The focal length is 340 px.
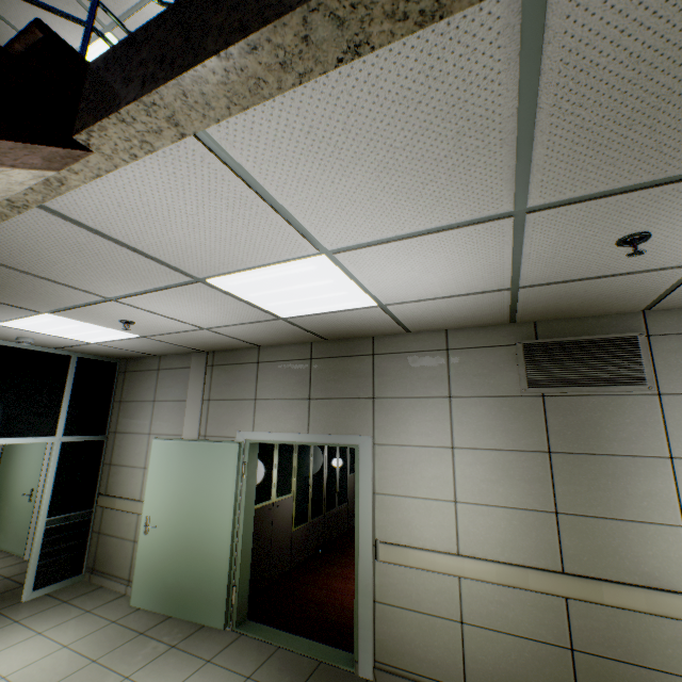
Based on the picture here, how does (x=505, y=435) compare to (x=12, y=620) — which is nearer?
(x=505, y=435)

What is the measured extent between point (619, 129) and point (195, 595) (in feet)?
17.7

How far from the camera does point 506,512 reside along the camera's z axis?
3025mm

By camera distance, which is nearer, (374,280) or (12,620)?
(374,280)

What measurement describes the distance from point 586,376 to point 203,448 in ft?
14.3

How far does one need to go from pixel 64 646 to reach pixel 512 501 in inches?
188

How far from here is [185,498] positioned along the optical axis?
4375 mm

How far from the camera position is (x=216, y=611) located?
3912 mm

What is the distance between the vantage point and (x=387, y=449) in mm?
3588

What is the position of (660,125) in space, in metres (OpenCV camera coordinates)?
(1.03, -0.70, 1.10)

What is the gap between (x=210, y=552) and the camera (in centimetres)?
410

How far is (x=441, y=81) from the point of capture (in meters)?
0.97

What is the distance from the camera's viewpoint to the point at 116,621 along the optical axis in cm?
401

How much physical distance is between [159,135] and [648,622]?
165 inches

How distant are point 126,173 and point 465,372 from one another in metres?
3.11

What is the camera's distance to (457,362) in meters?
3.47

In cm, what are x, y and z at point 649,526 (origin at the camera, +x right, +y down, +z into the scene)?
(237, 143, 262)

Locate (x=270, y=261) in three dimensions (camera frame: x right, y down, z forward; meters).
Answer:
(-0.44, -0.49, 2.09)

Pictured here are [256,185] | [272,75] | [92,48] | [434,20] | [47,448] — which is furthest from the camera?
[47,448]

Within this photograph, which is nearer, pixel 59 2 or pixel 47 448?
pixel 59 2

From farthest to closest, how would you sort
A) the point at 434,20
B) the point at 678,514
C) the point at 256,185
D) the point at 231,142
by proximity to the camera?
the point at 678,514 → the point at 256,185 → the point at 231,142 → the point at 434,20

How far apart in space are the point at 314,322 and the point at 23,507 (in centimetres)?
677

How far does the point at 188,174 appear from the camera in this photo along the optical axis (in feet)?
4.44
